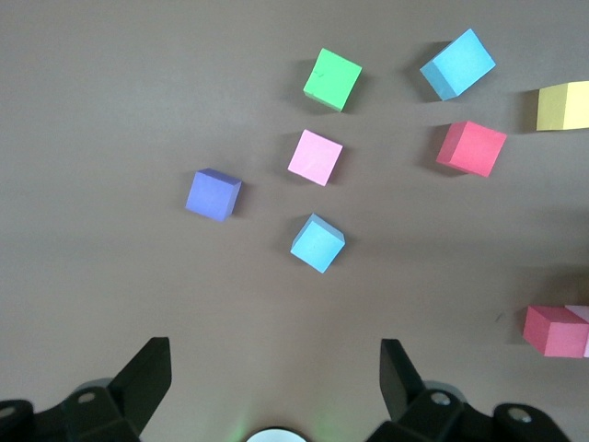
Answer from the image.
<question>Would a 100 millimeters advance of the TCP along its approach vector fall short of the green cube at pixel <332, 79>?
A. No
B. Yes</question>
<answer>B</answer>
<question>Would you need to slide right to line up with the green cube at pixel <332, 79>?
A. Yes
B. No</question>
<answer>A</answer>
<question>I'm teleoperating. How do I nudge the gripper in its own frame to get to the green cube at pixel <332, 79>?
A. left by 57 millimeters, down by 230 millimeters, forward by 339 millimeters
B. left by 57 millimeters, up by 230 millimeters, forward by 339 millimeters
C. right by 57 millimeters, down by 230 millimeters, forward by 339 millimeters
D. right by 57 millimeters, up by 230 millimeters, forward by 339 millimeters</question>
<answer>D</answer>
